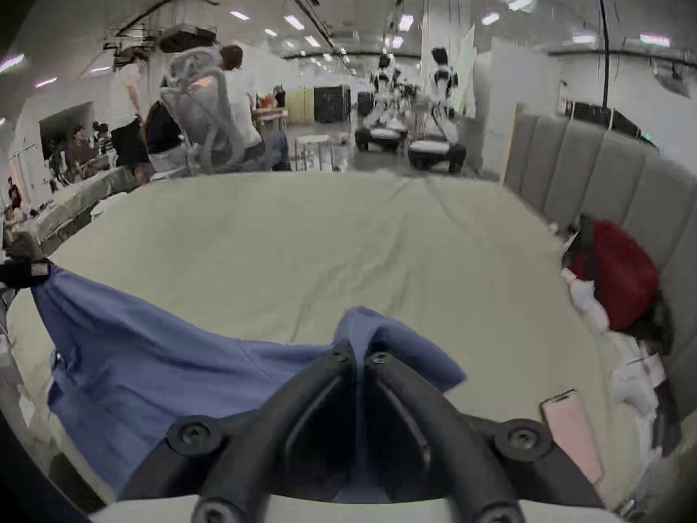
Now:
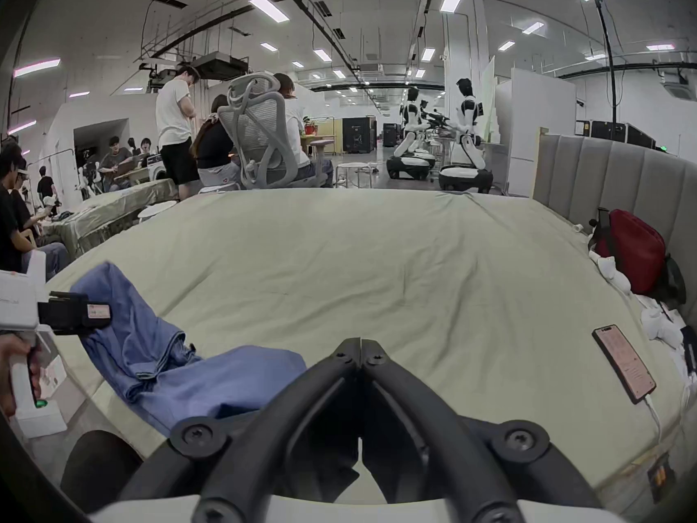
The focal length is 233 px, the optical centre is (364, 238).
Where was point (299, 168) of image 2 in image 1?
[246, 149]
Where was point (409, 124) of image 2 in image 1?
[379, 94]
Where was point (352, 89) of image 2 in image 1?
[327, 56]
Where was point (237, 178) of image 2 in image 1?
[186, 162]
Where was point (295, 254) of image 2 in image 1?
[199, 271]
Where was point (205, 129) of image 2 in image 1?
[154, 111]
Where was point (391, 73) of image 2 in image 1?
[368, 41]
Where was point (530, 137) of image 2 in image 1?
[506, 113]
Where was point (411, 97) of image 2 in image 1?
[382, 66]
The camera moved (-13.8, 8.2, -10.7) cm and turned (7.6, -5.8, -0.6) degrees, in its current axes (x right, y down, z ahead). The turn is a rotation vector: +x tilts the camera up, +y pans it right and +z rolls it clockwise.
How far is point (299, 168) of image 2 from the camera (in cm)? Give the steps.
Match in image 1: (246, 149)
Lens distortion: too large to triangulate
Estimated depth ≈ 141.6 cm
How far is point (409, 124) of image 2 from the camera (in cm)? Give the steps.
Match in image 1: (379, 94)
Lens distortion: too large to triangulate
Estimated depth ≈ 331.2 cm
